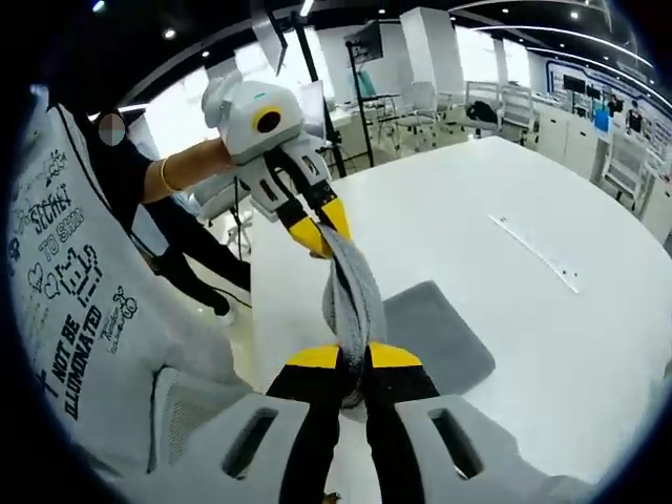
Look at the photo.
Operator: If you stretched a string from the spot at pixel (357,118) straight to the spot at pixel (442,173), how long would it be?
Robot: Somewhere around 181.1cm.
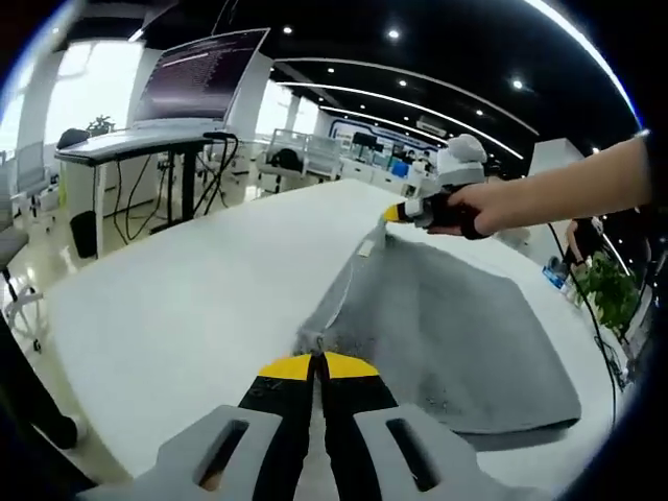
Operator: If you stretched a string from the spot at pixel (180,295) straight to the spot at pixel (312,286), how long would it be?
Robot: Somewhere around 12.3cm.
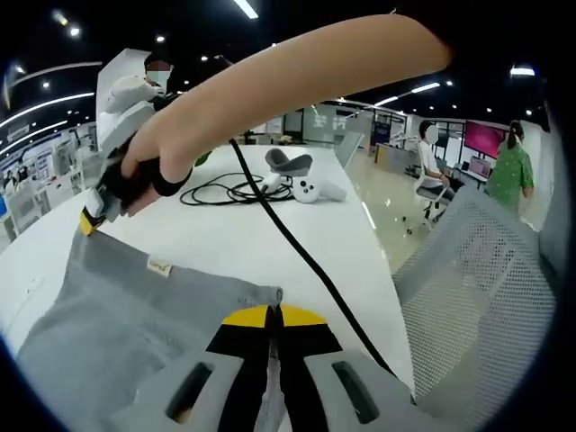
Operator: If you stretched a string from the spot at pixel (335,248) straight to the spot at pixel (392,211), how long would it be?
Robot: Somewhere around 259.3cm.
